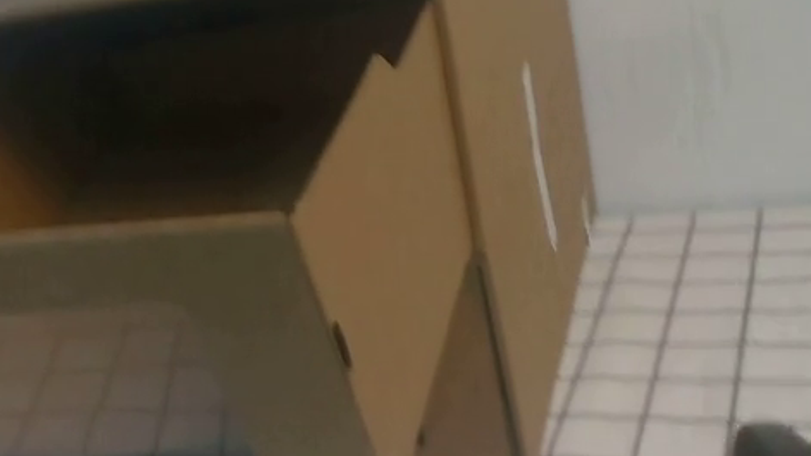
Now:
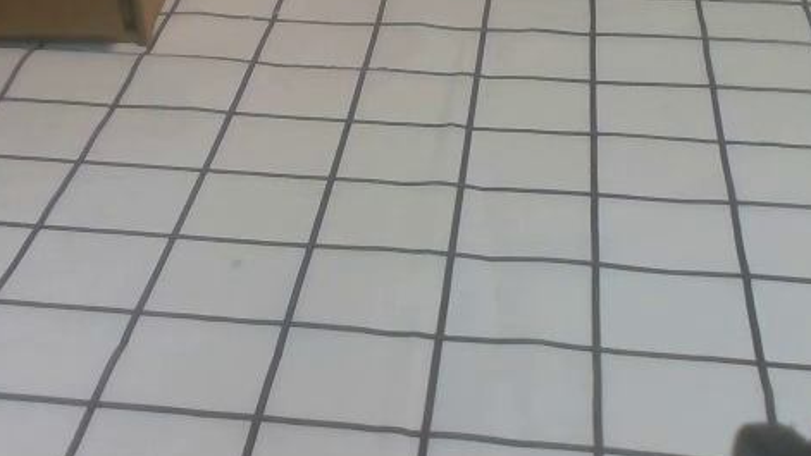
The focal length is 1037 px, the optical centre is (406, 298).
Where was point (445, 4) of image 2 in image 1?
hidden
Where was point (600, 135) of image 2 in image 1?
out of view
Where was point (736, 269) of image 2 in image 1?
out of view
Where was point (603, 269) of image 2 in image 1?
out of view
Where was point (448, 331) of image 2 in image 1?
out of view
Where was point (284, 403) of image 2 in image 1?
out of view
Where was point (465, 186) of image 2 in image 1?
out of view
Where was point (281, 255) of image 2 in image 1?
out of view
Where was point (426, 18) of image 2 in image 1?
out of view
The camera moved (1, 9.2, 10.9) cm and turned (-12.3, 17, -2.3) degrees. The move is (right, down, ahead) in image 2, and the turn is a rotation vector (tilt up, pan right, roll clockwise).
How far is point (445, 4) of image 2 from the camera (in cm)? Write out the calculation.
In image 1: hidden, so can't triangulate
Depth ~ 47.5 cm
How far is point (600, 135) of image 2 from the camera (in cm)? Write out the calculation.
In image 1: out of view, so can't triangulate
Depth ~ 39.5 cm
